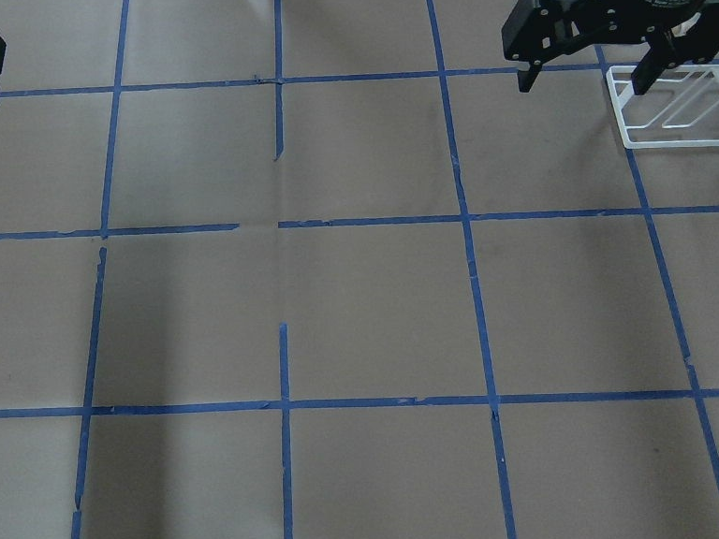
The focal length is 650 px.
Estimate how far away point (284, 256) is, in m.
0.86
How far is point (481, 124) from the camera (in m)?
0.94
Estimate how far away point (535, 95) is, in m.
0.95
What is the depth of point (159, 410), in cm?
79.0
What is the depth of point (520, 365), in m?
0.79
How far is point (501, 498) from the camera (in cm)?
73.1
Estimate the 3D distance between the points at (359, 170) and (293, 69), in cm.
19.8
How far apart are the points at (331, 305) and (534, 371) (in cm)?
25.3
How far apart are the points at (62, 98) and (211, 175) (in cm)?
27.3
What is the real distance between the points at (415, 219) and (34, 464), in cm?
56.5
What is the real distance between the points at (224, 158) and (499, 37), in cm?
50.4
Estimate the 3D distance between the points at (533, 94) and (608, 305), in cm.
32.4
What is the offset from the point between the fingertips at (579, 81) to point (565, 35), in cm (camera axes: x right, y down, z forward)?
-3.7, -2.1, -5.7
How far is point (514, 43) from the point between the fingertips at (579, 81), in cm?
9.4
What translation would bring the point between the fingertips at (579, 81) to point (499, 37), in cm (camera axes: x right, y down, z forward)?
-8.3, -2.2, -4.7
